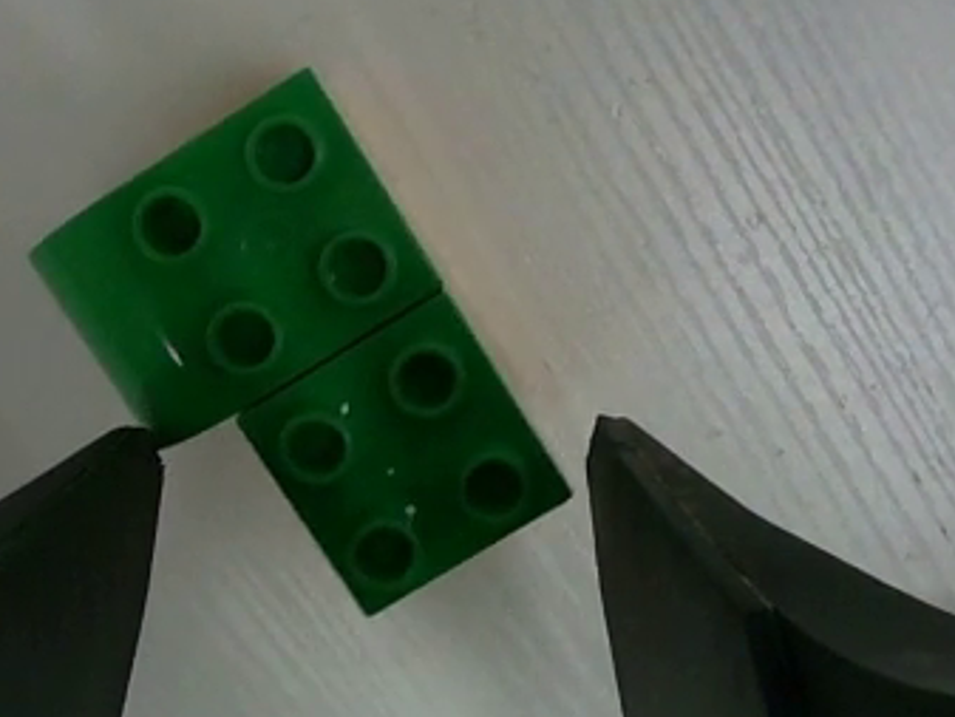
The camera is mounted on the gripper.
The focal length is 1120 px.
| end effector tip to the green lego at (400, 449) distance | 0.4 in. |
